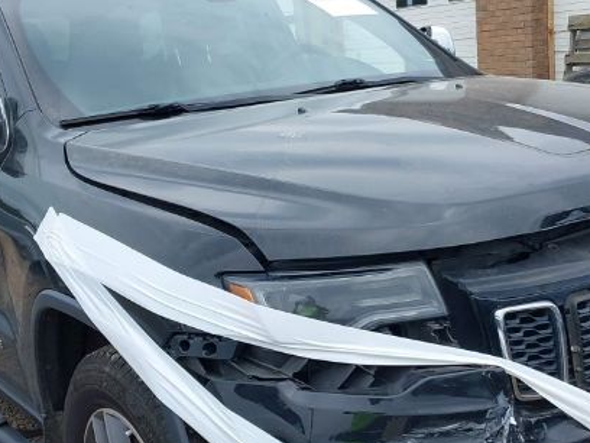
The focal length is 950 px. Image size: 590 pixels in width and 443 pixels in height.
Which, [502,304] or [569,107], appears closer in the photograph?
[502,304]

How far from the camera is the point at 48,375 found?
267 cm

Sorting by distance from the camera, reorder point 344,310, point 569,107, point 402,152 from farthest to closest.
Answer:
point 569,107 → point 402,152 → point 344,310

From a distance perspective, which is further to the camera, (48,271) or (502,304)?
(48,271)

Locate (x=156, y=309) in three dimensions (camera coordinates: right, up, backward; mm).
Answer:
(-295, -188, -2047)

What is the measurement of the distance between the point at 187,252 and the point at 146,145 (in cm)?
55

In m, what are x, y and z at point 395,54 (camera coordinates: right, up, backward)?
(0.38, 0.63, -3.66)

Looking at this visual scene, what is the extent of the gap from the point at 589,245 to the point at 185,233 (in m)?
0.88

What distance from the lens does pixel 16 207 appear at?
2719 mm

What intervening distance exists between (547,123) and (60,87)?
4.69 ft

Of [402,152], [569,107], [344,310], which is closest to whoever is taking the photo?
[344,310]

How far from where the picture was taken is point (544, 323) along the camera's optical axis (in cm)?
193

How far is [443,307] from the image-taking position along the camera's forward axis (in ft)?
6.23

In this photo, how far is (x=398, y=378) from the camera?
6.03 ft

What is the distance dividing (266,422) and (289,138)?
2.73 feet

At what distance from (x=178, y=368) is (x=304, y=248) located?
376 millimetres

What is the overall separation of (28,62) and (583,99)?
1659mm

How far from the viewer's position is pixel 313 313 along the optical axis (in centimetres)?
187

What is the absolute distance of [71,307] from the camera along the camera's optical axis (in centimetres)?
239

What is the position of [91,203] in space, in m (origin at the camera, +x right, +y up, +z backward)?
(-0.50, 0.04, -2.37)

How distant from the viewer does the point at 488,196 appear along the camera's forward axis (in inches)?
78.2

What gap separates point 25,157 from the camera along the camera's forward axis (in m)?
2.73
